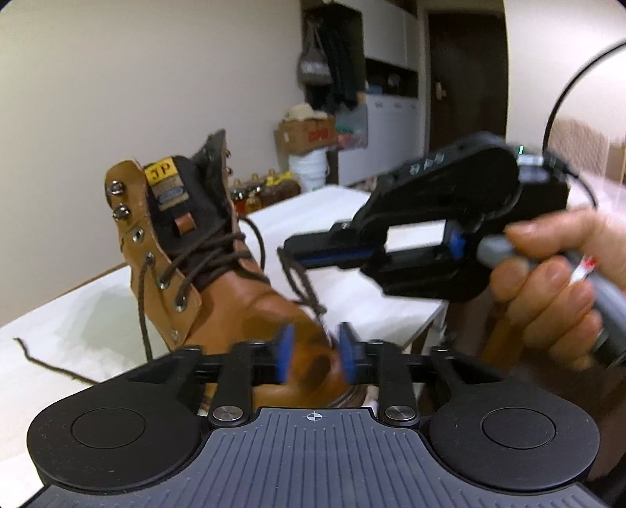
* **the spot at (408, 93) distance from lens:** 3.12 meters
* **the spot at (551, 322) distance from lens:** 0.11 meters
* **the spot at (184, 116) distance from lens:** 1.63 meters
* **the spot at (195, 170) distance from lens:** 0.24 meters
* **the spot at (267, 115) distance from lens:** 2.10 meters
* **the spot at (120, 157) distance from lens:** 1.42 meters
